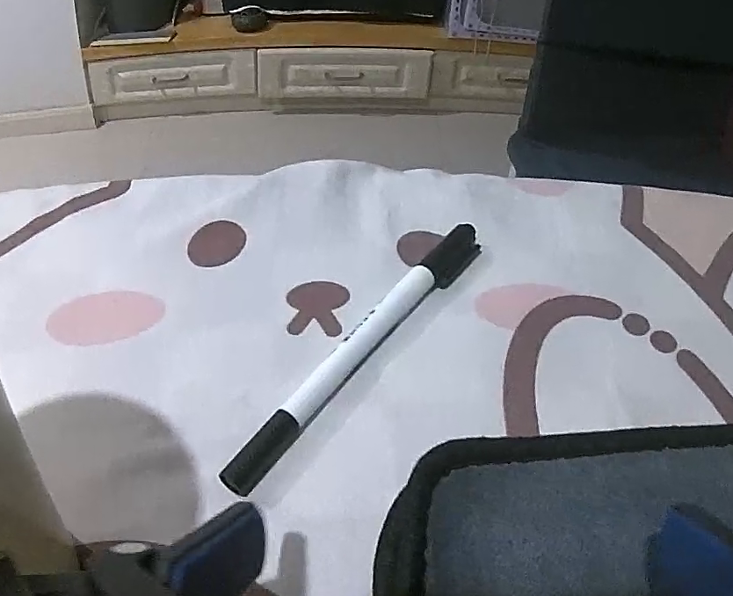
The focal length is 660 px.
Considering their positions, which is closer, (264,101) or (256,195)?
(256,195)

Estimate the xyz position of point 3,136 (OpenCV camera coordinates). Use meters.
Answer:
(-1.129, -0.512, 1.767)

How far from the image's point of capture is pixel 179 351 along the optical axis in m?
0.231

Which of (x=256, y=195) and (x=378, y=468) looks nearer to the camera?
(x=378, y=468)

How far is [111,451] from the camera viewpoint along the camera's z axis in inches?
7.89

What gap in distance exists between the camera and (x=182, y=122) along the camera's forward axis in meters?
1.789

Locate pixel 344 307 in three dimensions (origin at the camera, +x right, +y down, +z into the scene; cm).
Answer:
(-0.8, 0.3, 24.9)

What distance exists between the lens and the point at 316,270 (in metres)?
0.262

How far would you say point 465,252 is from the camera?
0.268m

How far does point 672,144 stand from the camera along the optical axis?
0.981m

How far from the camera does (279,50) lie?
168.9 centimetres

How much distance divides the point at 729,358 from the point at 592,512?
105 millimetres

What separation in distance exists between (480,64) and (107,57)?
1.042 meters

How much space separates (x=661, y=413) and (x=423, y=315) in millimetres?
96

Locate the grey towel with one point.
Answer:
(729, 508)

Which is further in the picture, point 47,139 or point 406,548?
point 47,139

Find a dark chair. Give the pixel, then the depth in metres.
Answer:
(649,24), 0.819 metres

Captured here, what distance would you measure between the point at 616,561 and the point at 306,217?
0.616ft

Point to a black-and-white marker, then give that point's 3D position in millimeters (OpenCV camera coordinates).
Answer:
(361,358), at (-2, 21, 229)

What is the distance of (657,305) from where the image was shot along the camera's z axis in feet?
0.845
